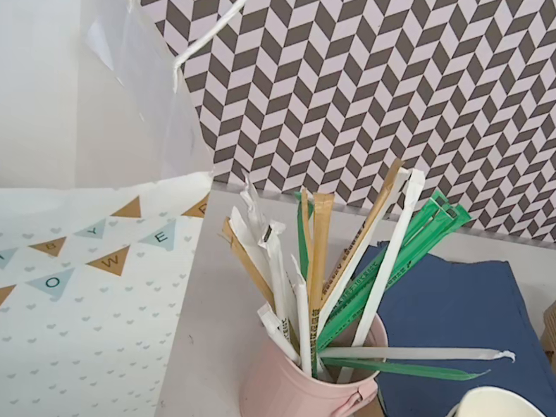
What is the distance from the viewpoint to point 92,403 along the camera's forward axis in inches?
10.13

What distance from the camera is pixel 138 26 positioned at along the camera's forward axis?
27.2cm

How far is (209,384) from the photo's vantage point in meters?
0.418

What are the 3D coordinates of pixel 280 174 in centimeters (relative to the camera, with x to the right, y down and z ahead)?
(0.7, -3.9, 64.2)

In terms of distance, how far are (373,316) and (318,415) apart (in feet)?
0.272

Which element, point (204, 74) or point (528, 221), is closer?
point (204, 74)

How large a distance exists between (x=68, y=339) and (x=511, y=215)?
0.709m

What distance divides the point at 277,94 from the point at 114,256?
0.408 meters

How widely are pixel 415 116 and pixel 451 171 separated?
0.111 m

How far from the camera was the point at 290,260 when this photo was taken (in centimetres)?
27.6

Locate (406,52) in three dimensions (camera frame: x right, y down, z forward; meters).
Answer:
(0.153, -0.167, 0.563)

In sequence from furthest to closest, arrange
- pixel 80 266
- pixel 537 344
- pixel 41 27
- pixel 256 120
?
pixel 256 120
pixel 537 344
pixel 41 27
pixel 80 266

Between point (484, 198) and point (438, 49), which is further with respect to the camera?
point (484, 198)

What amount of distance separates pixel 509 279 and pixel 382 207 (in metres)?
0.265

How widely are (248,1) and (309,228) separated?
317 millimetres

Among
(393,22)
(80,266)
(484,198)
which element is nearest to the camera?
(80,266)

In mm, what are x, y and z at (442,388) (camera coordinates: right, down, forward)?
(152, 156, 416)

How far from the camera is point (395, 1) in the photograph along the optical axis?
52.7cm

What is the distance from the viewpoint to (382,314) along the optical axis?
464 mm

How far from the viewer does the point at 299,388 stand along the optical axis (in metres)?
0.328

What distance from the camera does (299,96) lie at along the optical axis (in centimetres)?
57.8

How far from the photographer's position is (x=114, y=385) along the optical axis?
257mm

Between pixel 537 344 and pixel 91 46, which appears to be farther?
pixel 537 344
